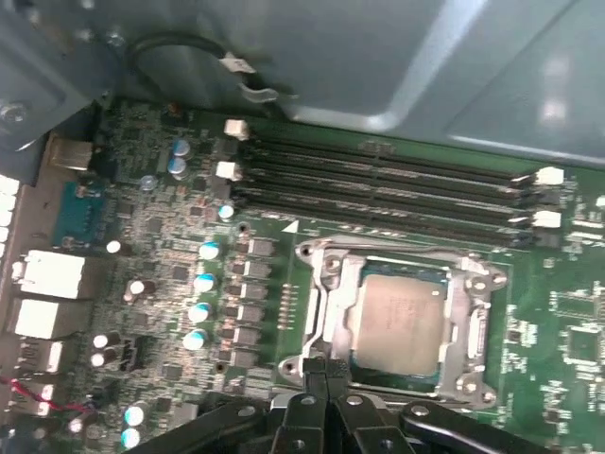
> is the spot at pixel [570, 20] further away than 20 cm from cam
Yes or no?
No.
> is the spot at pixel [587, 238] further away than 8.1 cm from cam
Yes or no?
Yes.
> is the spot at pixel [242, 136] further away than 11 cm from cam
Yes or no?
Yes.
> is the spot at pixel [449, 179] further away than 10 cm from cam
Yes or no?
Yes.
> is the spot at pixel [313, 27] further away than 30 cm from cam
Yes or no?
No.
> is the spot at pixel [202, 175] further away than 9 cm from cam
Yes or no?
Yes.
